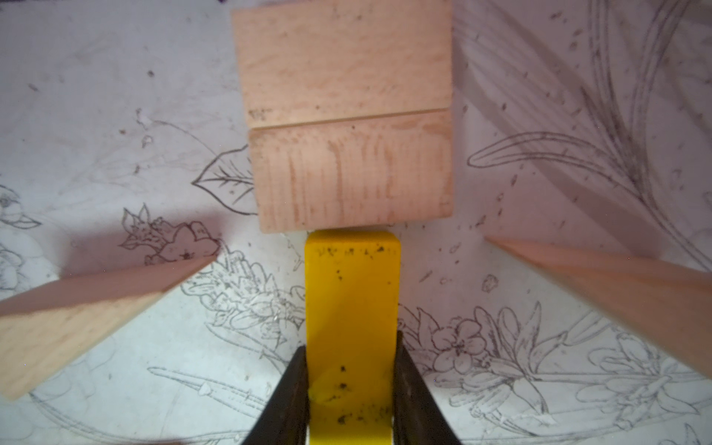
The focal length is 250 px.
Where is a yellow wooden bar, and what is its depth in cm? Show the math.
Position in the image: (352, 261)
Endpoints: (306, 337), (395, 337)
Size in the image = 395 − 306 = 89 px
True size ≈ 2.9 cm
Distance = focal length × true size / size in the image = 250 × 2.9 / 89 = 8.1 cm
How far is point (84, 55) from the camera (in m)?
0.084
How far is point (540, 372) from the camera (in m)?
0.099
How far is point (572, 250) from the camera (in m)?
0.086
